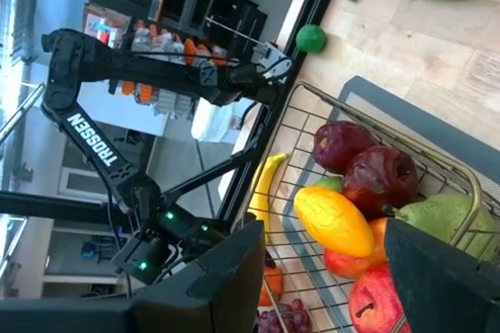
<question>Is the green ball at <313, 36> narrow enough to fit between gripper fingers opened all the way to 1 in?</question>
<answer>no</answer>
<question>Compared to the green pear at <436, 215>, does the green ball lie to the left or the right in this wrist-camera image?</question>
<answer>left</answer>
<question>Where is the basket at <322, 289> relative to the green pear in the image, left or right?</question>
<answer>left</answer>
<question>Measured from the green pear, is the basket at <322, 289> up or down in the camera frame?</question>
<answer>down</answer>
<question>The green pear stays put while the green ball is moved to it. Is that move closer to the camera or farther from the camera?</question>
<answer>closer</answer>
